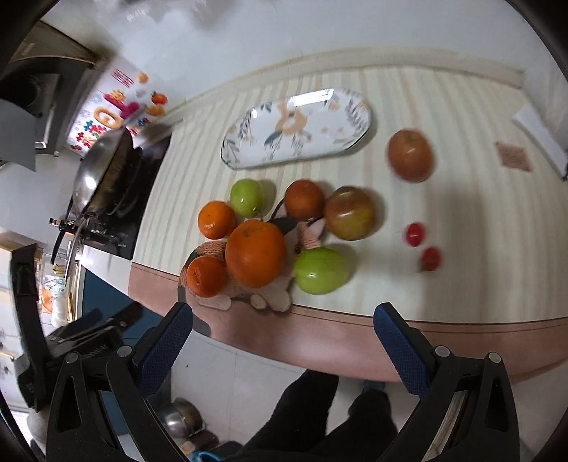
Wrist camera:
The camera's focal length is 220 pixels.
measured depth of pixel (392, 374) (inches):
7.8
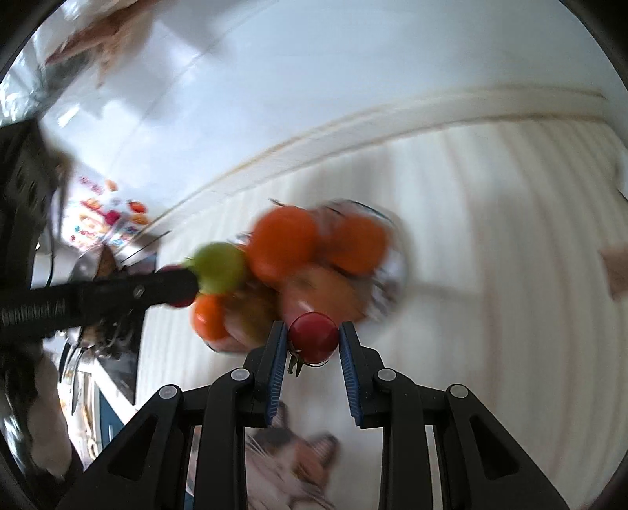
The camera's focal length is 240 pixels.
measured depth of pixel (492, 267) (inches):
6.6
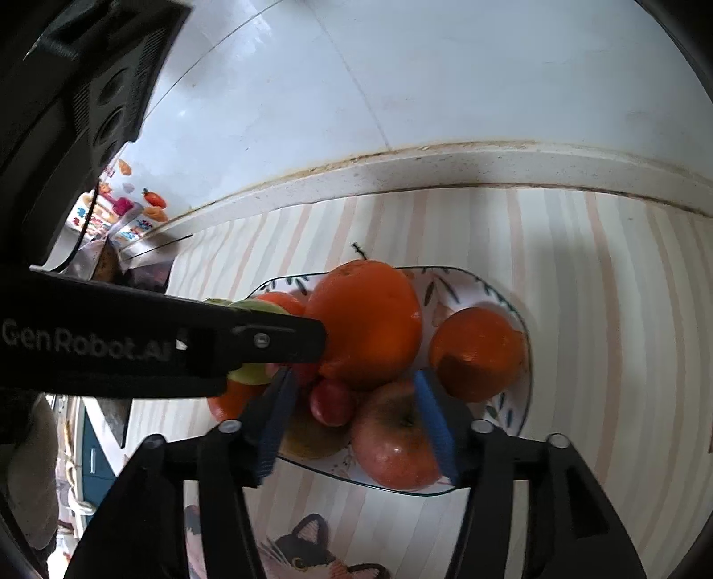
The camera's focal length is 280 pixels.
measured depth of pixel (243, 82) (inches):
7.2
